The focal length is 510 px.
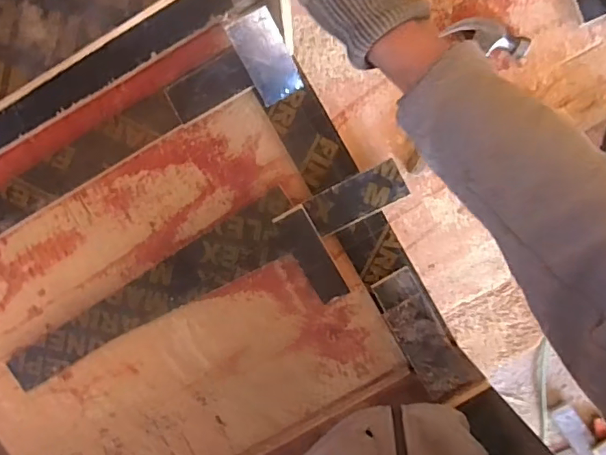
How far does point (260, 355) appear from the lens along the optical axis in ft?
2.634

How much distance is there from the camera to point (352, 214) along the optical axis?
76.1cm

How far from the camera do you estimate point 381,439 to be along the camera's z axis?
1.752 feet

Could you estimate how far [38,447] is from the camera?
2.667 feet

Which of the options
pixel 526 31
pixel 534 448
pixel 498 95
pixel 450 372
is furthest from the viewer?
pixel 526 31

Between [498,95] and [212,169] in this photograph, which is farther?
[212,169]

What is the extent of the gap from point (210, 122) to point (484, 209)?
1.694ft

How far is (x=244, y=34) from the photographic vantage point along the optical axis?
2.062 feet

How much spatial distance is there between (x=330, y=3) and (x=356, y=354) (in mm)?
592

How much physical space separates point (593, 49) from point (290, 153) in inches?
18.65

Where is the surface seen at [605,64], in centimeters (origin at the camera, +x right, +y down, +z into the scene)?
(44.9, -24.2, 75.9)

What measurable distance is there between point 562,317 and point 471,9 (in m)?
0.556

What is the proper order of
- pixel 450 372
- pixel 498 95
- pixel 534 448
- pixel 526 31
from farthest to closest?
pixel 526 31 → pixel 450 372 → pixel 534 448 → pixel 498 95

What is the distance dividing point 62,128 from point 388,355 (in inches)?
24.40

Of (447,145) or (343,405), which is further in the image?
(343,405)

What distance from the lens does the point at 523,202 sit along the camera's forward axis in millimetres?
331

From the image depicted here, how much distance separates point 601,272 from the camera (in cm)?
31.5

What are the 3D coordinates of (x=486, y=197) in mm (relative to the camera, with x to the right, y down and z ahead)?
(125, -20, 348)

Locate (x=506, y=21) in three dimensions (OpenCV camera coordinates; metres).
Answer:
(0.301, -0.304, 0.752)

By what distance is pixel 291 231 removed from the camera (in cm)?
73.7

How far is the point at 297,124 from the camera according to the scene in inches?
29.77

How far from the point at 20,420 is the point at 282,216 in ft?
1.772
